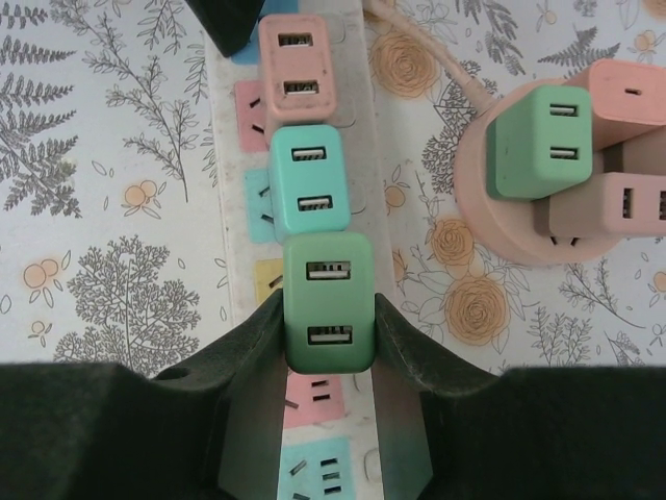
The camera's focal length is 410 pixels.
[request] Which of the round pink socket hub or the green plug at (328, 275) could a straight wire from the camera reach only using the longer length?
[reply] The round pink socket hub
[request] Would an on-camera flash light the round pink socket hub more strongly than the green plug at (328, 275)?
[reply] No
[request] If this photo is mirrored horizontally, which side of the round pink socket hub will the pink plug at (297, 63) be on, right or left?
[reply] Right
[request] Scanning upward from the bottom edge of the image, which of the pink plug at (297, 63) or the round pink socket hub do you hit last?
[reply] The pink plug
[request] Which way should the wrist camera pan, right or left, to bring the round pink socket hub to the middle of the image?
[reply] Right
